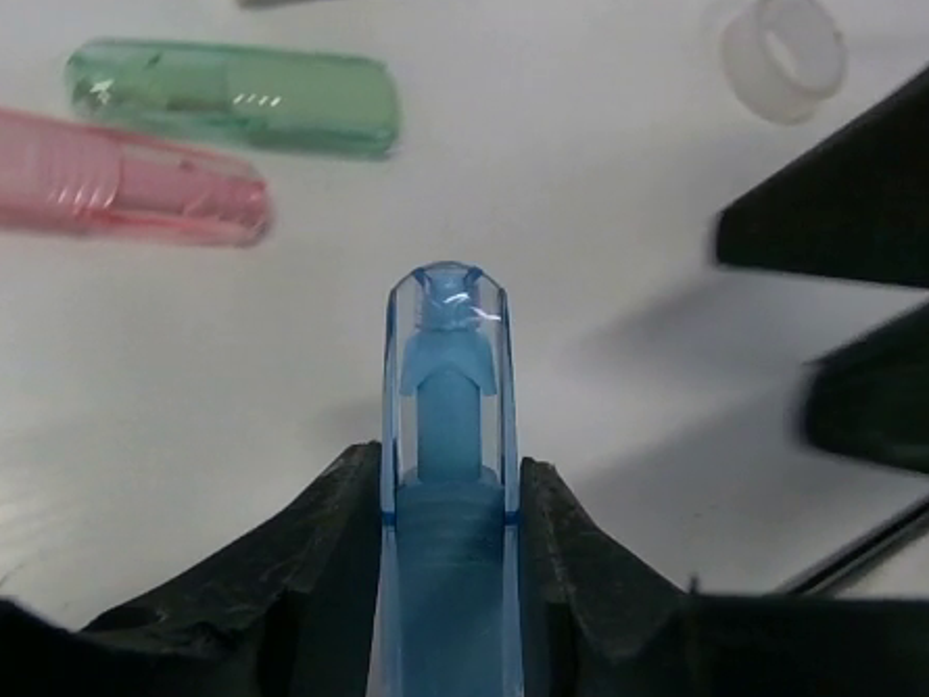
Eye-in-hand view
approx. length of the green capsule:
3.3 in
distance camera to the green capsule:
8.4 in
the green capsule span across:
1.0 in
